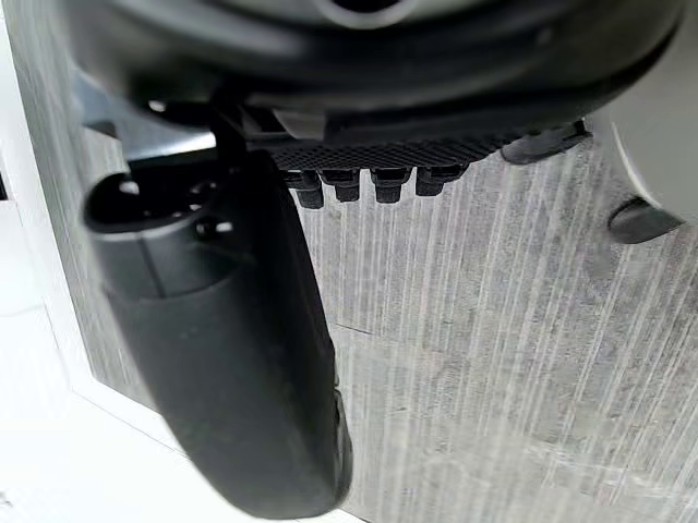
camera range to the spot at (x=621, y=381) ... 22.2 inches
range the spot at (x=591, y=341) to the spot at (x=635, y=221) ... 8.3 inches
depth at the spot at (x=82, y=97) ... 1.8 inches
the spot at (x=491, y=367) distance from viewpoint ... 25.7 inches
the spot at (x=591, y=341) vs the spot at (x=635, y=221) farther ... the spot at (x=591, y=341)
distance the spot at (x=349, y=244) to the spot at (x=491, y=367) ... 14.9 inches
lens-to-spot at (x=349, y=244) distance ... 27.5 inches
